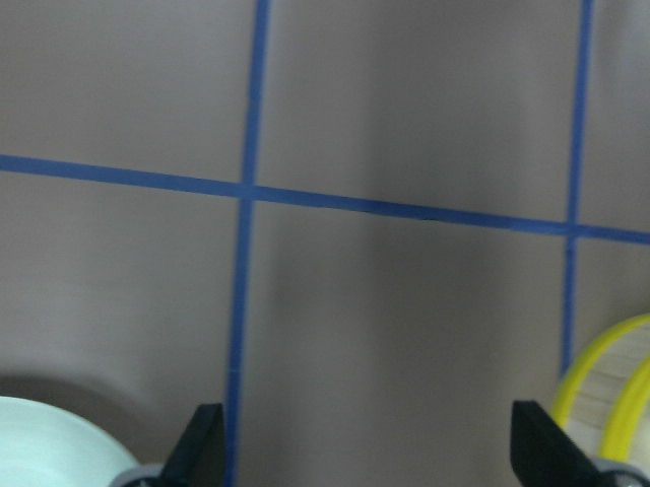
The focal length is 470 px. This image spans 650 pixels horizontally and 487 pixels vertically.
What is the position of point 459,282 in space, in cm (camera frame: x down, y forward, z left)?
(2.9, 34.2, -9.5)

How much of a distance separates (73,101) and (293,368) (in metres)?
0.223

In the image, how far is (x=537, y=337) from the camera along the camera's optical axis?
1.148ft

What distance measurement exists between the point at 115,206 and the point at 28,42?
11.6 centimetres

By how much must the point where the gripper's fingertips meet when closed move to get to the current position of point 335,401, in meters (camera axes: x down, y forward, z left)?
(0.050, 0.159, 0.008)

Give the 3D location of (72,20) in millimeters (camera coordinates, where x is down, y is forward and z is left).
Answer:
(-142, 299, 164)

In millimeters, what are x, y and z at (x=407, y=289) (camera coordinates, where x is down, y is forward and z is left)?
(33, 334, -56)

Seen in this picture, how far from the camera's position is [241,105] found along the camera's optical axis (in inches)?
12.50

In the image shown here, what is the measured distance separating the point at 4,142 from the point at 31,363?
13.7cm

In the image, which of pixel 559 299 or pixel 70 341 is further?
pixel 559 299

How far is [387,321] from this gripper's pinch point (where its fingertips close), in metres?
0.172

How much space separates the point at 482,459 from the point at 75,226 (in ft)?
1.046

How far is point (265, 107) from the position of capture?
32.1cm

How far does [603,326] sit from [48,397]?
15.38 inches

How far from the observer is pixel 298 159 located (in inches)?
12.72

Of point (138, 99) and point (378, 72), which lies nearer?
point (138, 99)

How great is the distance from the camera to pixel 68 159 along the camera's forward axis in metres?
0.295

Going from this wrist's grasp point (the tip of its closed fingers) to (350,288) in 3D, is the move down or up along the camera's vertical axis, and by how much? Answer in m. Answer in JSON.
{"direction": "up", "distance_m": 0.027}

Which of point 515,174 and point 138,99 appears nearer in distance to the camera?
point 138,99

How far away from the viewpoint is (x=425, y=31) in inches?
13.66

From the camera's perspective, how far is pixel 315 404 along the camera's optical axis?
0.317m

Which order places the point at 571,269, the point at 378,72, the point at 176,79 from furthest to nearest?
the point at 571,269 > the point at 378,72 > the point at 176,79

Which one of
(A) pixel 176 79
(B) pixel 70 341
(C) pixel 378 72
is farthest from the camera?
(C) pixel 378 72

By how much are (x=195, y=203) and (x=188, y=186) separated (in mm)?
12

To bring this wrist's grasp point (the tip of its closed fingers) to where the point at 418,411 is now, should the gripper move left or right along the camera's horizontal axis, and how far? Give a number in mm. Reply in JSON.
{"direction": "right", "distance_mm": 51}

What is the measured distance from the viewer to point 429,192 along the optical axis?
34.1 cm

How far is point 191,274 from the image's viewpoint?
305 mm
